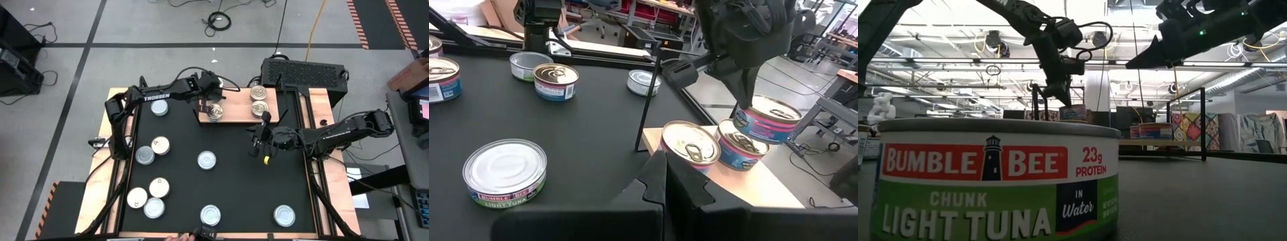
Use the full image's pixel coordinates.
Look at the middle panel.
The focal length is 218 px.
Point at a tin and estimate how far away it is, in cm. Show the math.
Pixel: (771, 117)
Edges: (745, 109), (790, 131)
Size in pixels = sqrt((790 - 745)^2 + (131 - 109)^2) = 50 px
Real size ≈ 6.9 cm
Depth = focal length * real size / size in pixels = 218 * 6.9 / 50 = 30.1 cm
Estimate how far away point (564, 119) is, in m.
0.399
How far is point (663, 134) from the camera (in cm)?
30.1
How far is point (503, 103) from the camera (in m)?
0.388
